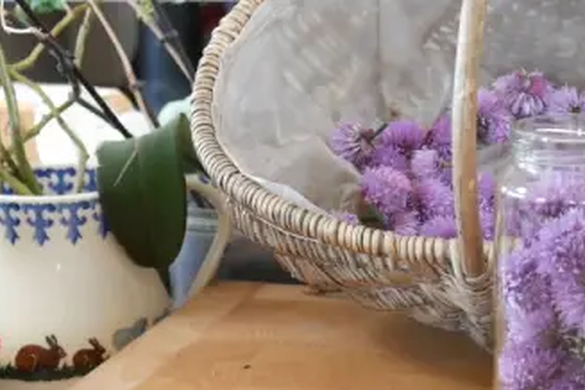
Query: Quick one: depth of the jar rim seen at (576, 140)? Reply in plain English.
Result: Its depth is about 83.0 cm.
Query: Let me know the depth of the green leaf. Reply in plain English.
Result: 101.9 cm, roughly.
Query: How distant is the glass jar seen at (576, 296) from the jar rim seen at (576, 140)? Reply in plain English.
Result: roughly 7.5 cm
Query: How much is the distance from the green leaf seen at (147, 192) to the spot at pixel (77, 220)? Reply in plain English.
Result: The distance is about 4.6 cm.
Query: whats closer to the camera the glass jar or the spot at pixel (77, 220)
Reply in plain English.
Result: The glass jar is nearer the lens.
Query: How far does the camera sit from the spot at pixel (421, 267)? Reply in plain English.
Result: Roughly 87.9 cm.
